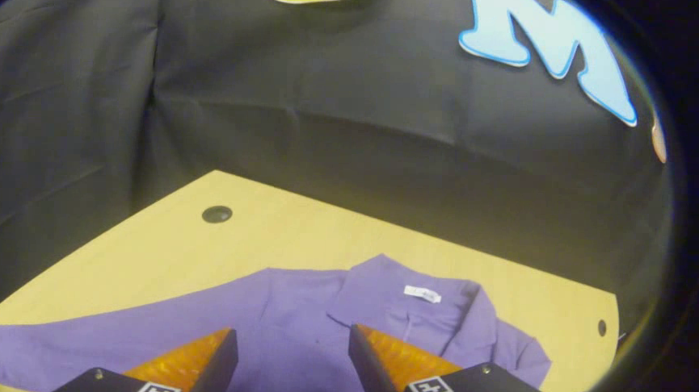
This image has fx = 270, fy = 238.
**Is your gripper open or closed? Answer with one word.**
Open

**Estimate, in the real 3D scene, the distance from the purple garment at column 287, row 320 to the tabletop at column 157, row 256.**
21.5 centimeters.

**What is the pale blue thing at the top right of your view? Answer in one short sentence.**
It is a letter that looks like an M or a W, fixed to the dark backdrop.

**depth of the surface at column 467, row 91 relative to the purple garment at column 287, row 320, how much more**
10.6 centimeters.

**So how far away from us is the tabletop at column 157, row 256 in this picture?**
28.2 centimeters.

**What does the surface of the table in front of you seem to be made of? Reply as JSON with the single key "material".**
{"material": "wood"}

